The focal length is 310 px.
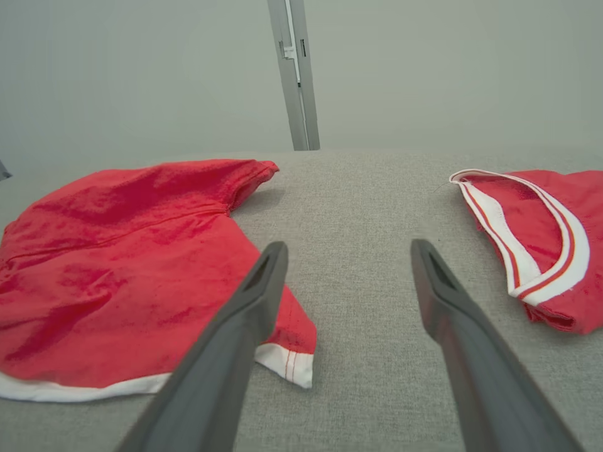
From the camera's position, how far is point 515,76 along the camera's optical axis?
642mm

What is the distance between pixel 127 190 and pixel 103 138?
774 millimetres

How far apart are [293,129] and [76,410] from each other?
73.3 cm

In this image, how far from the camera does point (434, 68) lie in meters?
0.673

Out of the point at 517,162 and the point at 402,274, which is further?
the point at 517,162

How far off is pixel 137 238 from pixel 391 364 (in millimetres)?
258

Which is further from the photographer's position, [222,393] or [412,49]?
[412,49]

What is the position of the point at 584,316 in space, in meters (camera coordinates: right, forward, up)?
(0.171, 0.166, -0.055)

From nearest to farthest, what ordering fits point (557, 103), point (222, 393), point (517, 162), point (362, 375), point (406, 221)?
point (222, 393) → point (362, 375) → point (406, 221) → point (517, 162) → point (557, 103)

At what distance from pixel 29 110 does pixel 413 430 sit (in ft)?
3.974

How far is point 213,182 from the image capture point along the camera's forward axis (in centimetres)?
32.4

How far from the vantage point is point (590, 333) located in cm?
17.9

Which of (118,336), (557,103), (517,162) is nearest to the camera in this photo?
(118,336)

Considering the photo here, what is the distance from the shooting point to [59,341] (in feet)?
0.767

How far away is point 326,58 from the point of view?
71.6 centimetres

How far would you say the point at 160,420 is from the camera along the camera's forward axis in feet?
0.192

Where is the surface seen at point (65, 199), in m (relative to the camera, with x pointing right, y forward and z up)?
(-0.228, 0.318, 0.025)

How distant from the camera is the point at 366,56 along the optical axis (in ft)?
2.274

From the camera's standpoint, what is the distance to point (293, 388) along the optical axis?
0.192m

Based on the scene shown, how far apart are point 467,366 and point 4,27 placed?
3.863 ft

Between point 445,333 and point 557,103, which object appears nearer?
point 445,333

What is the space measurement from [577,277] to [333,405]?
0.182 metres

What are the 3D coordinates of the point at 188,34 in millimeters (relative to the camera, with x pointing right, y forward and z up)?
(-260, 731, 443)
